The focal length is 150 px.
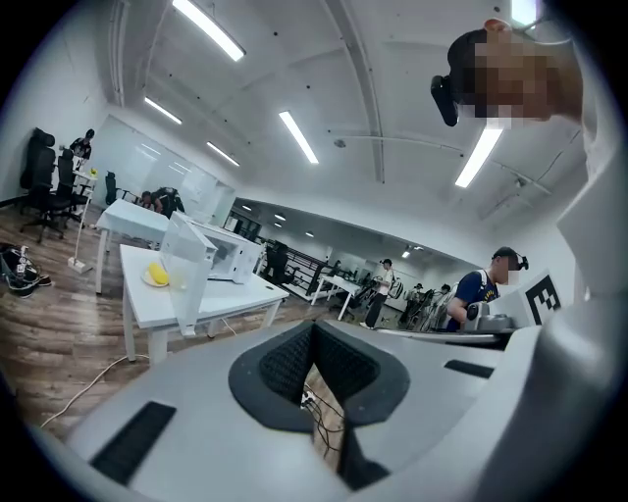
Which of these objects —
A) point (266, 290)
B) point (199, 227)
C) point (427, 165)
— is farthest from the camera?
point (427, 165)

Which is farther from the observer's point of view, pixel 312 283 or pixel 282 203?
pixel 282 203

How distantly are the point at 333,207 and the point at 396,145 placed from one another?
2.020 metres

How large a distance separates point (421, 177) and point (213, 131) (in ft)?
19.791

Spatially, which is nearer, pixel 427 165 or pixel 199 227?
pixel 199 227

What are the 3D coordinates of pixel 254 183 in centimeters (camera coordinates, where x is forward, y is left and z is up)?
(505.2, 217.2, 241.2)

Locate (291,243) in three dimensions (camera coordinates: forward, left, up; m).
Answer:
(5.428, 0.783, 0.181)

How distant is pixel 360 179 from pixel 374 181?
0.351 meters

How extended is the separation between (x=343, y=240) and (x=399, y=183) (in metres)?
2.437

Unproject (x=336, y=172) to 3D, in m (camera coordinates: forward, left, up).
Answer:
(3.729, -0.622, 2.076)

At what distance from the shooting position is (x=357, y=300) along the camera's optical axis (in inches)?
159.56

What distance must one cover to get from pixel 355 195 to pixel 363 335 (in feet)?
12.526

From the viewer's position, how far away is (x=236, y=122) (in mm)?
3115

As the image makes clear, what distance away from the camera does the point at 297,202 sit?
13.726 feet

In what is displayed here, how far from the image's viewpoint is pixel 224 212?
5.183 m

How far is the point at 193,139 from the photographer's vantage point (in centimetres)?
331.4

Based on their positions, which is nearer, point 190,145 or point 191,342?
point 191,342

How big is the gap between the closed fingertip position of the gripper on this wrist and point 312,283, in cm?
354.9

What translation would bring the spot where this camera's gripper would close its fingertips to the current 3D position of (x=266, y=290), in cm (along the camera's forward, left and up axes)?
(80.4, 30.9, -22.0)

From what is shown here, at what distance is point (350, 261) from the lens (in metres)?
4.762

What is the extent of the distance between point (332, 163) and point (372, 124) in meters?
1.688

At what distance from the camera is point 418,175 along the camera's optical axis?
2.568 m

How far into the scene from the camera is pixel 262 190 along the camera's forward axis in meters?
4.816

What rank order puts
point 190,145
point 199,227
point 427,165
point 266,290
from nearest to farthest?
point 199,227 → point 266,290 → point 427,165 → point 190,145

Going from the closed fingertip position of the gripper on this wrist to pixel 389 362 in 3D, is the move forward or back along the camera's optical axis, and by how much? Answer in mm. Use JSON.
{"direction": "back", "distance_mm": 60}

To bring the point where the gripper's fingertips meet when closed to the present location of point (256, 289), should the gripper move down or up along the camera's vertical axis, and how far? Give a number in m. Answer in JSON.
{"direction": "down", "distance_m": 0.199}

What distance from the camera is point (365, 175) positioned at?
3.434m
